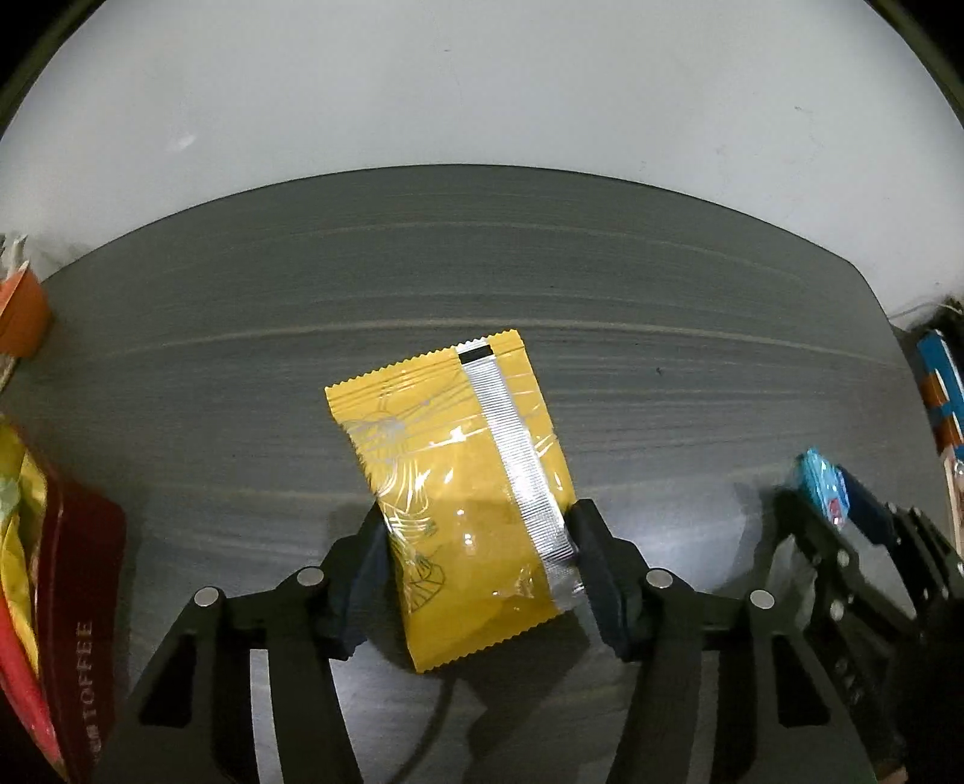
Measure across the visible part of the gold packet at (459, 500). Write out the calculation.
Real span ≈ 5.8 cm
Endpoints: (386, 525), (566, 466)
Span in the image = √((566 − 386)² + (525 − 466)²) = 189 px
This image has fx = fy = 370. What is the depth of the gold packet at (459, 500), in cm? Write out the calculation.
Depth = focal length × real span / span in the image = 370 × 5.8 / 189 = 11.4 cm
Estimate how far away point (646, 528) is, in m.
0.12
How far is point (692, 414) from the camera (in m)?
0.15
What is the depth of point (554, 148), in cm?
21.6
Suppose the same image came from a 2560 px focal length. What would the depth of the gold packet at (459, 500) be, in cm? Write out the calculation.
Depth = focal length × real span / span in the image = 2560 × 5.8 / 189 = 78.6 cm
